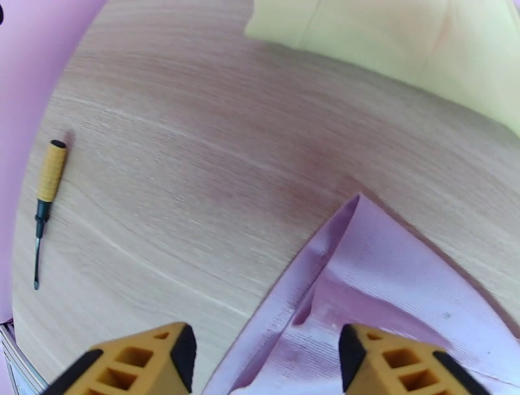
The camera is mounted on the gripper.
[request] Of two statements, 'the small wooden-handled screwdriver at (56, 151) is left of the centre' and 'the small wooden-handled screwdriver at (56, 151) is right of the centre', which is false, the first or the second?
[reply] the second
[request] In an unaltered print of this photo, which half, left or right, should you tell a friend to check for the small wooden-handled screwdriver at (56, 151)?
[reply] left
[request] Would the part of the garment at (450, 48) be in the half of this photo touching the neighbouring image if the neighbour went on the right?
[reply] yes
